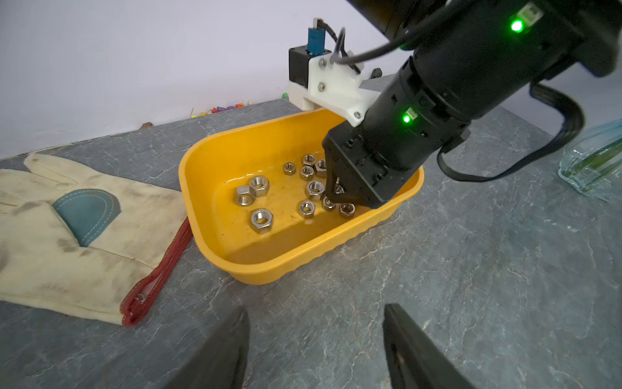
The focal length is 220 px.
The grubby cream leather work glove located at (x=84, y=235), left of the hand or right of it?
left
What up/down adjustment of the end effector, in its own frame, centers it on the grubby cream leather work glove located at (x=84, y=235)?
down by 0.049 metres
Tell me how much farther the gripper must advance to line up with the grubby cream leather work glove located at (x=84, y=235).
0.116 metres
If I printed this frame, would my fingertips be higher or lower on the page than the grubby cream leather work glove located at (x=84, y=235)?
lower
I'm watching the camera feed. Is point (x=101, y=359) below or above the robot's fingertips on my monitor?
below
